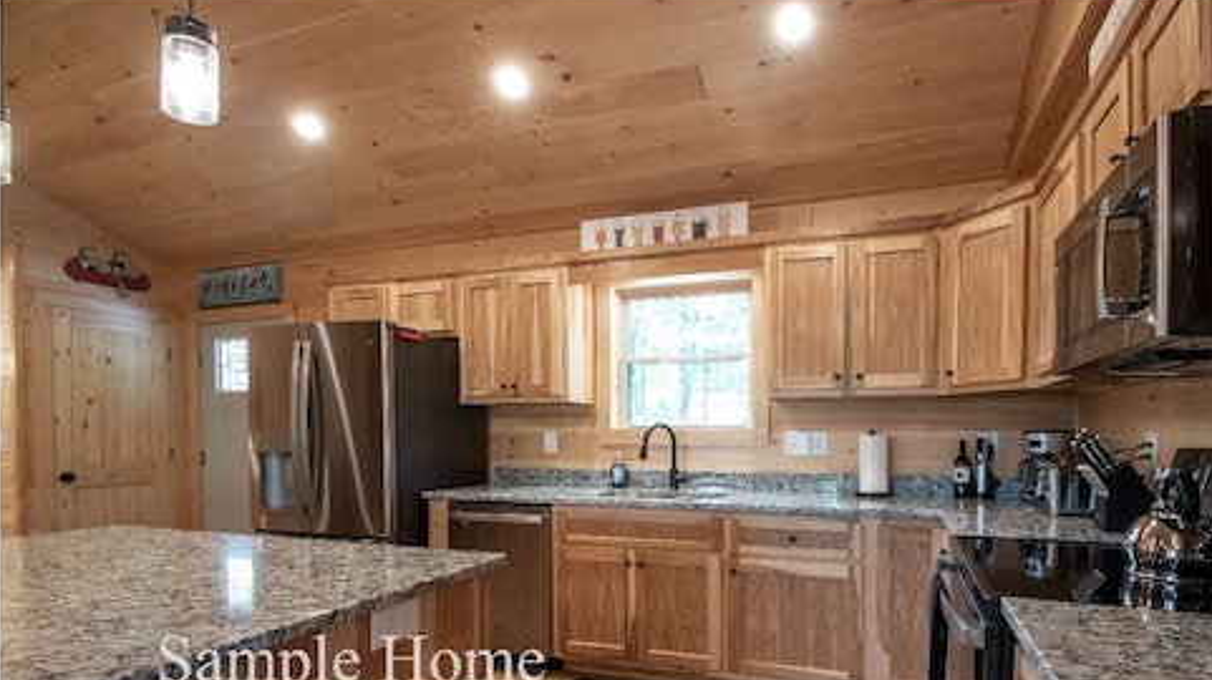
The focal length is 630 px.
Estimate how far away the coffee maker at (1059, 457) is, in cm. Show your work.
Opposite edges: (1057, 428), (1057, 514)
Real span ≈ 34.5 cm
Apparent span = 514 - 428 = 86 px
Distance = focal length × real span / apparent span = 630 × 34.5 / 86 = 252.7 cm
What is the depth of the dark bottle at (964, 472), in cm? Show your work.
Opposite edges: (963, 439), (963, 497)
Real span ≈ 26.2 cm
Apparent span = 497 - 439 = 58 px
Distance = focal length × real span / apparent span = 630 × 26.2 / 58 = 284.6 cm
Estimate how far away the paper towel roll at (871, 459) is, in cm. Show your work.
Opposite edges: (873, 430), (873, 497)
Real span ≈ 30.8 cm
Apparent span = 497 - 430 = 67 px
Distance = focal length × real span / apparent span = 630 × 30.8 / 67 = 289.6 cm
